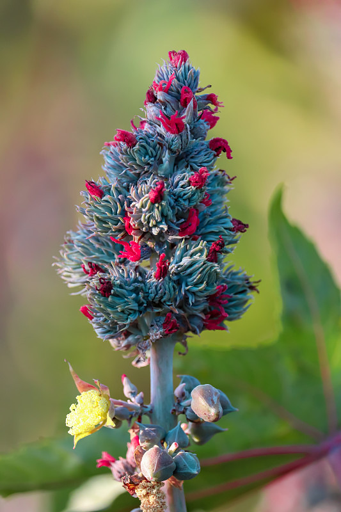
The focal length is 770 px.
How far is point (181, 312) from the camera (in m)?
0.199
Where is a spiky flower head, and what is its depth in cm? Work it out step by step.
Location: (159, 224)
Edges: (141, 365), (182, 52)
Size in the image = sqrt((182 - 141)^2 + (365 - 52)^2) = 316 px
Physical size: about 8.3 cm
Depth = focal length * physical size / size in the image = 770 * 8.3 / 316 = 20.2 cm
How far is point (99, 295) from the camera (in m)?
0.193
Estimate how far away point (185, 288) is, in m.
0.195
